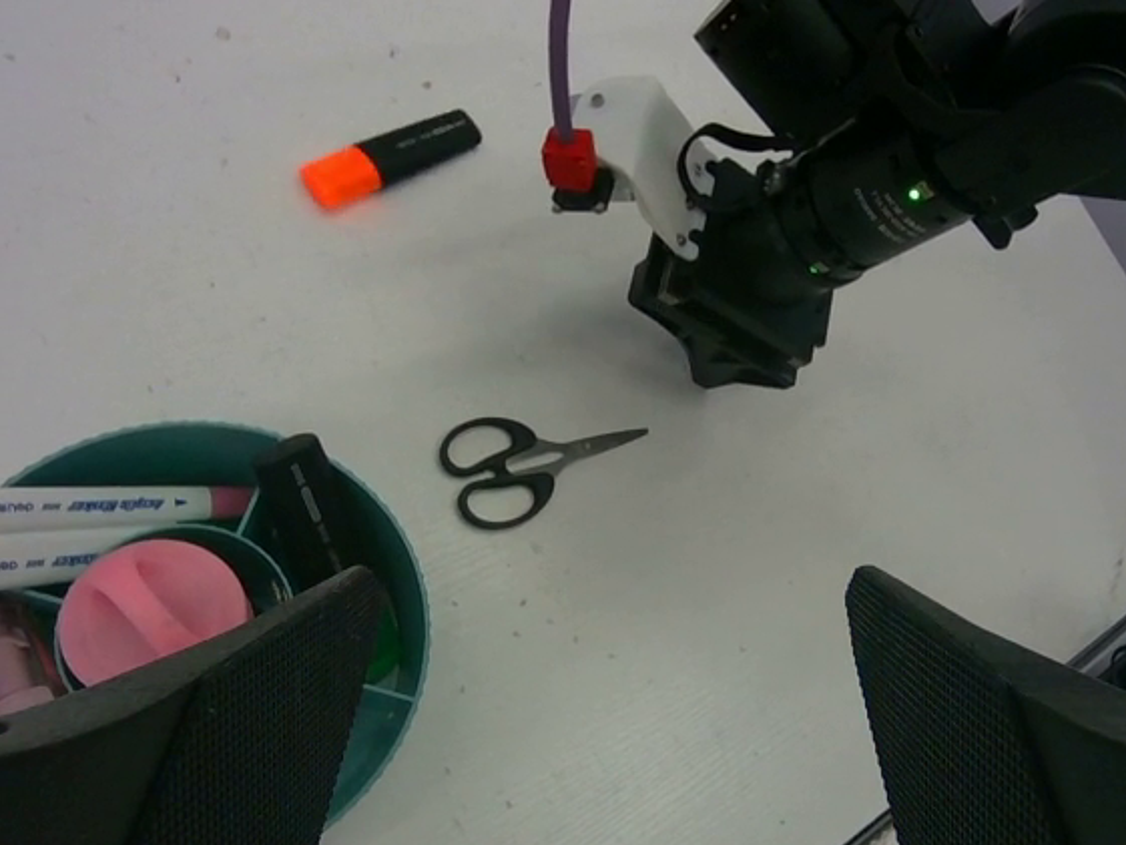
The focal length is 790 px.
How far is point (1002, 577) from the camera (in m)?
0.512
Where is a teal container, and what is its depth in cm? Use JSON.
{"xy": [181, 452], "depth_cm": 27.5}
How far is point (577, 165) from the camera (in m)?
0.319
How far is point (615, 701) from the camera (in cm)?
38.9
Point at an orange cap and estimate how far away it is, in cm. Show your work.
Position in the image: (346, 175)
Opposite edges: (310, 192), (372, 163)
Size in pixels = √((372 − 310)² + (192 − 163)²) = 68 px
True size ≈ 3.5 cm
Distance from the camera = focal length × true size / size in pixels = 790 × 3.5 / 68 = 40.7 cm
